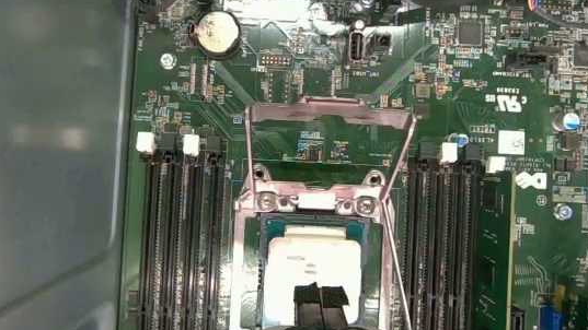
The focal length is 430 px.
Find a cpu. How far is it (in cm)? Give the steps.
Location: (294, 266)
Edges: (263, 277), (361, 277)
Span in the image = 361 - 263 = 98 px
True span: about 4.6 cm
Depth = focal length * true span / span in the image = 430 * 4.6 / 98 = 20.2 cm
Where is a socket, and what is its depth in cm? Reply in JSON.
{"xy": [316, 200], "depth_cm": 20.4}
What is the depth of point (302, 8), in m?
0.21
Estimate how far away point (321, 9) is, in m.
0.21
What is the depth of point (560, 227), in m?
0.21
